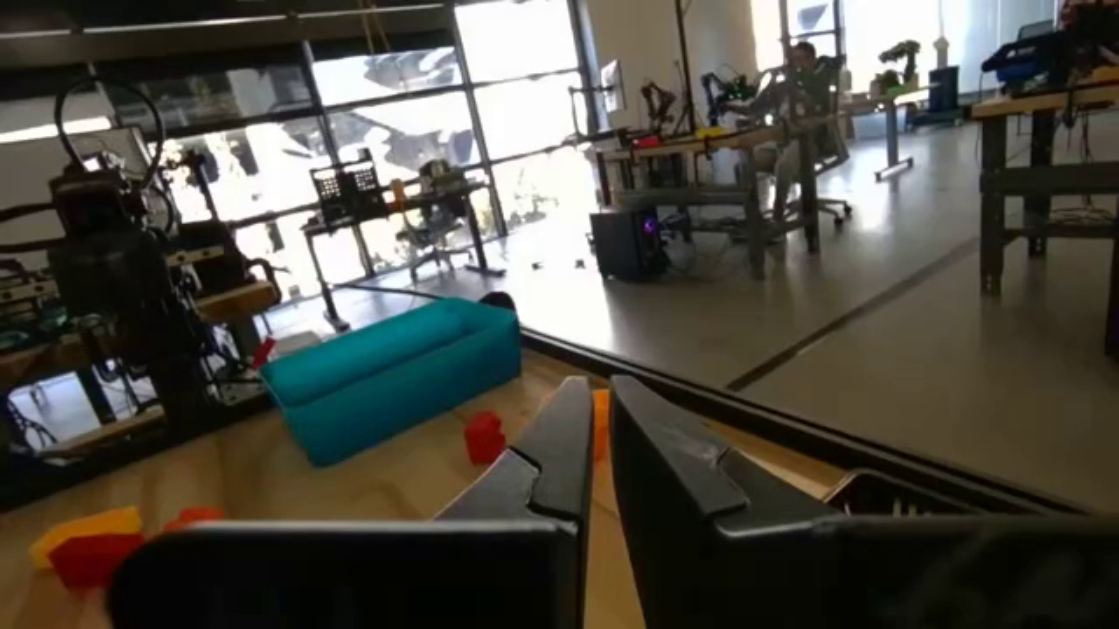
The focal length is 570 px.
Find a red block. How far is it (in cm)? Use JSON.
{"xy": [88, 558], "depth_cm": 41.1}
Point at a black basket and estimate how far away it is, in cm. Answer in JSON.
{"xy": [871, 495], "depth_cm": 28.4}
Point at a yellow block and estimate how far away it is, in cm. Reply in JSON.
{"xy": [114, 523], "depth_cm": 46.1}
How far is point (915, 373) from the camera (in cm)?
205.9
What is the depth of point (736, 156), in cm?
334.9
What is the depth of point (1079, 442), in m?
1.552
